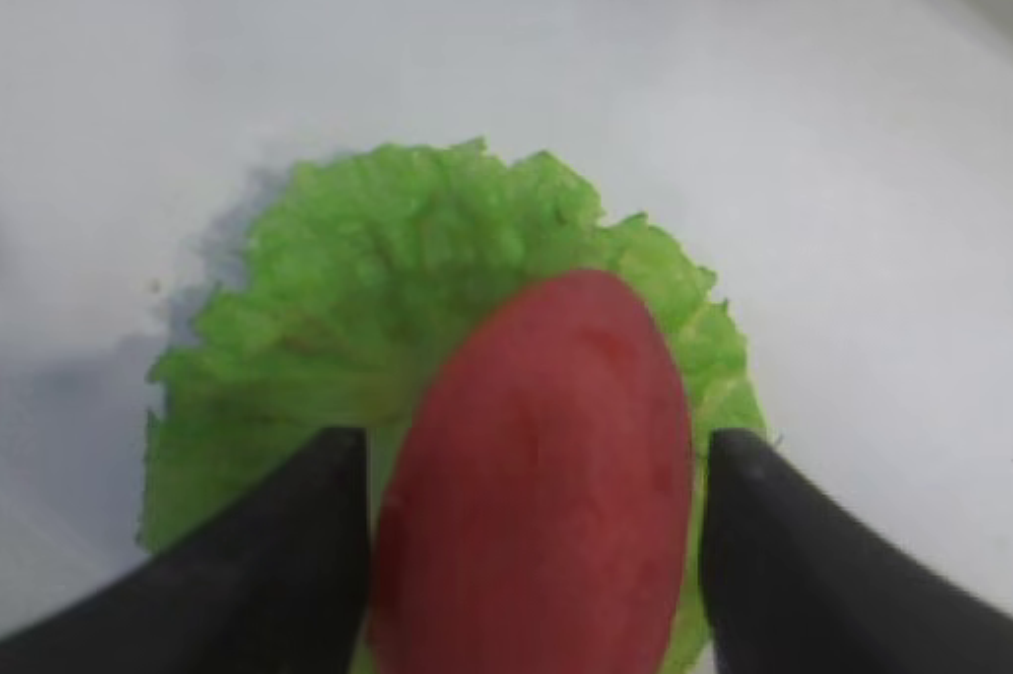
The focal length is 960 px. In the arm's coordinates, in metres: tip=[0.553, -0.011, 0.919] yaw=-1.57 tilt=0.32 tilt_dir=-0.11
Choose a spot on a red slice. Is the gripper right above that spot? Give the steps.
Red slice: pixel (531, 535)
Spot straight below the gripper: (540, 500)
Error right in the picture ≈ -0.001 m
Error up in the picture ≈ -0.003 m
Picture right, in the arm's axes = (cos(yaw), sin(yaw)) = (cos(-1.57), sin(-1.57)) = (0.001, -1.000)
Picture up, in the arm's axes = (-sin(yaw), cos(yaw)) = (1.000, 0.001)
Move = error right * picture right + error up * picture up = -0.001 * (0.001, -1.000) + (-0.003) * (1.000, 0.001) = (-0.003, 0.001) m
New position = tip + move = (0.553, -0.011) + (-0.003, 0.001) = (0.550, -0.010) m
Distance to move = sqrt((-0.003)^2 + 0.001^2) = 0.003 m
Lined up (within 0.02 m)? 0.003 < 0.02, so yes
